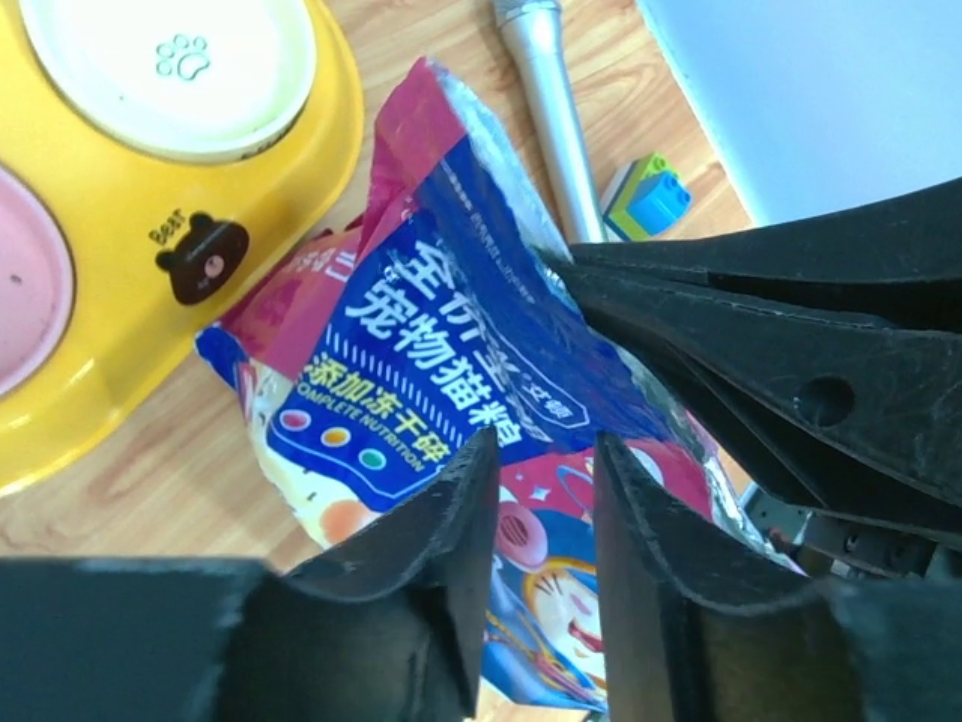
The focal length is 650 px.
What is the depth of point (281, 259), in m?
0.395
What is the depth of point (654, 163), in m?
0.506
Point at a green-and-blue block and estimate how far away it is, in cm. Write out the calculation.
Location: (644, 199)
Endpoints: (606, 226), (678, 176)
Span in the image = √((678 - 606)² + (226 - 176)²) = 88 px
Actual span ≈ 6.7 cm
Distance from the camera = focal length · actual span / span in the image = 650 · 6.7 / 88 = 49.5 cm
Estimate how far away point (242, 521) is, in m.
0.379
